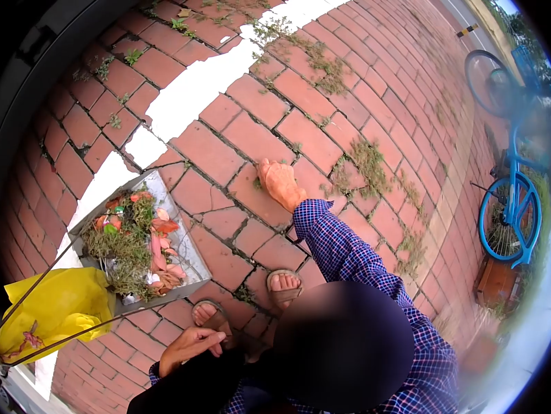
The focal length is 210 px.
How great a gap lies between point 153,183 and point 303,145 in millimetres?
447

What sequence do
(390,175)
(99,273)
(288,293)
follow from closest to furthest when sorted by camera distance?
1. (99,273)
2. (288,293)
3. (390,175)

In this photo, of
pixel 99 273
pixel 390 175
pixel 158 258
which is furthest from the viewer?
pixel 390 175

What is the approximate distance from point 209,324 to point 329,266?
0.384m

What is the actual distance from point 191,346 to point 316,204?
419 mm

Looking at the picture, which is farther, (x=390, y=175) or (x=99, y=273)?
(x=390, y=175)

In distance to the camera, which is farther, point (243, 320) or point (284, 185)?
point (243, 320)

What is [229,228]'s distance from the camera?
58.2 cm

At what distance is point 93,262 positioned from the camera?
16.67 inches

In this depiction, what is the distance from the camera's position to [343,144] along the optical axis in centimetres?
64.7

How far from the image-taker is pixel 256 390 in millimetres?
286

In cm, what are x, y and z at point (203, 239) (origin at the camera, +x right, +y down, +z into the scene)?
(-20.0, 9.2, 56.1)

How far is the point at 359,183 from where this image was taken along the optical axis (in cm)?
66.1

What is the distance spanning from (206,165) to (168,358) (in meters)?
0.506

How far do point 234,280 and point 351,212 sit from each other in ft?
1.394

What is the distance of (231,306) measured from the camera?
0.586 m

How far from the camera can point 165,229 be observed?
1.688 feet

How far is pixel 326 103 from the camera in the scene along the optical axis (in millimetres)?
631

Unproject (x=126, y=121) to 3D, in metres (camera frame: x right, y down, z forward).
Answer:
(-0.446, -0.261, 0.486)

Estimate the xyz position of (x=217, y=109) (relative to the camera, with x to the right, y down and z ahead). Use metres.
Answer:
(-0.163, -0.281, 0.550)

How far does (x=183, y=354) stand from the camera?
342 mm

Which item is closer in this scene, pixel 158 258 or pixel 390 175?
pixel 158 258

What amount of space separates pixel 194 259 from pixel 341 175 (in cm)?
51.2
